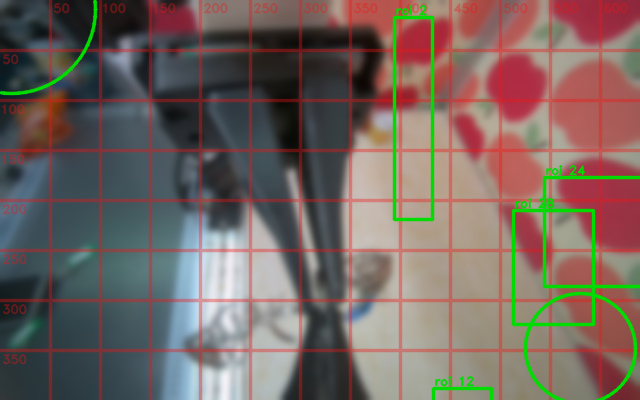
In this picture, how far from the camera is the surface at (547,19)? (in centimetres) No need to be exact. approx. 54 cm
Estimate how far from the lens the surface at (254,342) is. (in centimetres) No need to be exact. approx. 43 cm
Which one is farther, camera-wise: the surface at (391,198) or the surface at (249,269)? the surface at (391,198)
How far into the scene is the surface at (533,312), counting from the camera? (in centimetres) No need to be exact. approx. 53 cm
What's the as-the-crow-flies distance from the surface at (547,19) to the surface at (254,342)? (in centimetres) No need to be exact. approx. 95 cm
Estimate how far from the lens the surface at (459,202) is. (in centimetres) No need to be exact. approx. 65 cm
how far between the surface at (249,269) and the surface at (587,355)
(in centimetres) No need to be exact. approx. 78 cm
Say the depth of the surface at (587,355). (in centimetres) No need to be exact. approx. 51 cm
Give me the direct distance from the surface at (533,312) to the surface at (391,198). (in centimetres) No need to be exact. approx. 41 cm
